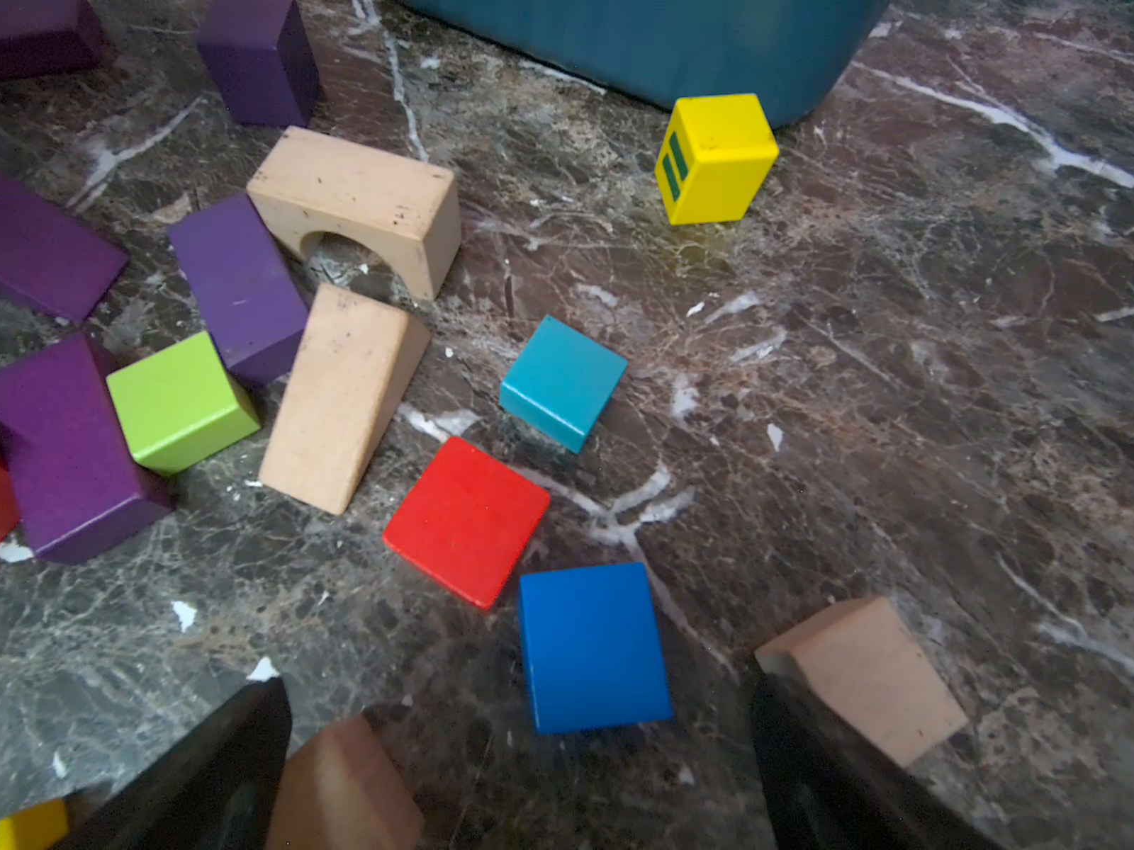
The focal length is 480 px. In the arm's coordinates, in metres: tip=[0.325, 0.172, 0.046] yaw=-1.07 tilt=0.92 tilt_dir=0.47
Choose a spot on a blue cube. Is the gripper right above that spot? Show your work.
Blue cube: pixel (593, 648)
Going straight down, the gripper lands at: (509, 703)
Gap right in the image ≈ 0.016 m
Gap up in the image ≈ 0.011 m
Image right, in the arm's axes = (cos(yaw), sin(yaw)) = (cos(-1.07), sin(-1.07)) = (0.480, -0.877)
Image up, in the arm's axes = (-sin(yaw), cos(yaw)) = (0.877, 0.480)
Move = gap right × image right + gap up × image up = 0.016 × (0.480, -0.877) + 0.011 × (0.877, 0.480) = (0.017, -0.009) m
Target = tip + move = (0.325, 0.172) + (0.017, -0.009) = (0.342, 0.163) m
Distance to move = √(0.017² + (-0.009)²) = 0.019 m
Lined up (within 0.02 m)? 0.019 < 0.02, so yes
